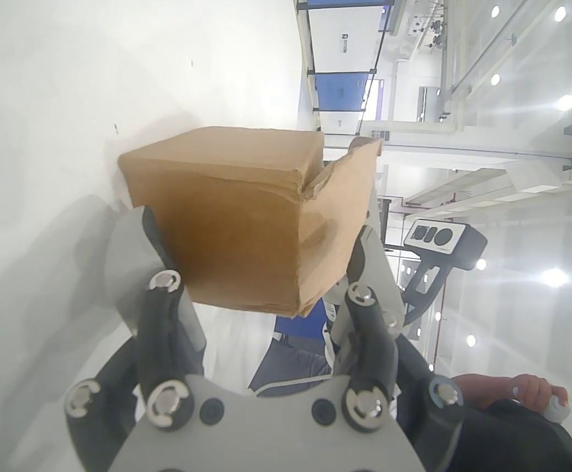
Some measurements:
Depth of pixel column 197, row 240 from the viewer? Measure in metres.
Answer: 0.111 m
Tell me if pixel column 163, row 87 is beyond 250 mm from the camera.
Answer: No
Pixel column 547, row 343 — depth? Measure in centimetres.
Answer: 452.7 cm
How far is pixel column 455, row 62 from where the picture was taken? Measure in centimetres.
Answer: 515.6 cm
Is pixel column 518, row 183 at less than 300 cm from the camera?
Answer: No
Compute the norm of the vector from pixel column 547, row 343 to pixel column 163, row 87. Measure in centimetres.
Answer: 666.3 cm
